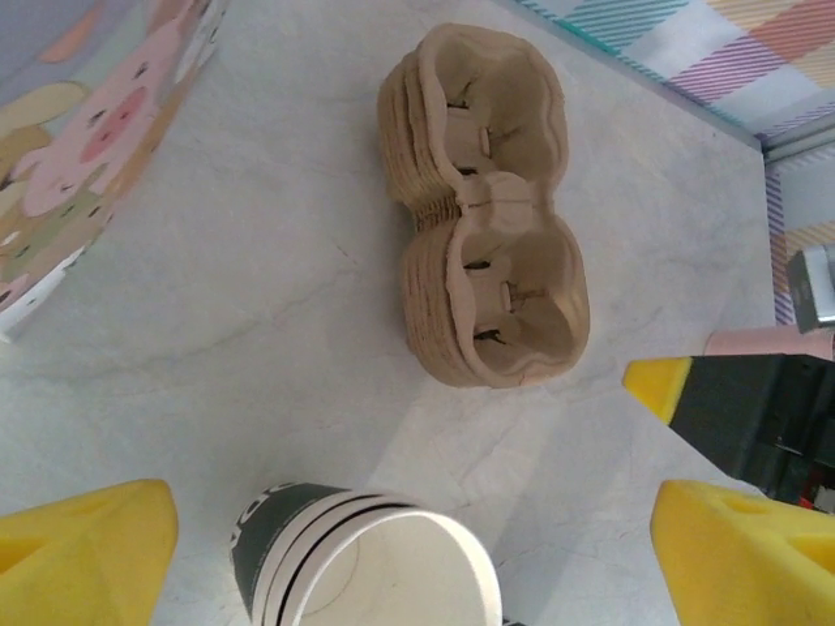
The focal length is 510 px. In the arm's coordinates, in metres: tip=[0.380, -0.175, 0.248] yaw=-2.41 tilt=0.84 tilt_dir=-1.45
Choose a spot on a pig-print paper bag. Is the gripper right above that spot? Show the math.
Pig-print paper bag: at (78, 144)
Going straight down, the gripper lands at: (189, 450)
Error right in the picture ~ -0.060 m
Error up in the picture ~ 0.083 m
Picture right, in the arm's axes = (cos(yaw), sin(yaw)) = (cos(-2.41), sin(-2.41)) = (-0.744, -0.668)
Picture up, in the arm's axes = (-sin(yaw), cos(yaw)) = (0.668, -0.744)
Move = error right * picture right + error up * picture up = -0.060 * (-0.744, -0.668) + 0.083 * (0.668, -0.744) = (0.100, -0.022) m
New position = tip + move = (0.380, -0.175) + (0.100, -0.022) = (0.480, -0.197) m
Distance to move = sqrt(0.100**2 + (-0.022)**2) = 0.102 m
Lined up (within 0.02 m)? 0.102 >= 0.02, so no
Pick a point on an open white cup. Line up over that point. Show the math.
Open white cup: at (372, 574)
Going straight down, the gripper lands at: (189, 450)
Error right in the picture ~ 0.085 m
Error up in the picture ~ -0.064 m
Picture right, in the arm's axes = (cos(yaw), sin(yaw)) = (cos(-2.41), sin(-2.41)) = (-0.744, -0.668)
Picture up, in the arm's axes = (-sin(yaw), cos(yaw)) = (0.668, -0.744)
Move = error right * picture right + error up * picture up = 0.085 * (-0.744, -0.668) + (-0.064) * (0.668, -0.744) = (-0.106, -0.009) m
New position = tip + move = (0.380, -0.175) + (-0.106, -0.009) = (0.274, -0.184) m
Distance to move = sqrt((-0.106)**2 + (-0.009)**2) = 0.106 m
Lined up before the move (within 0.02 m)? 0.106 >= 0.02, so no
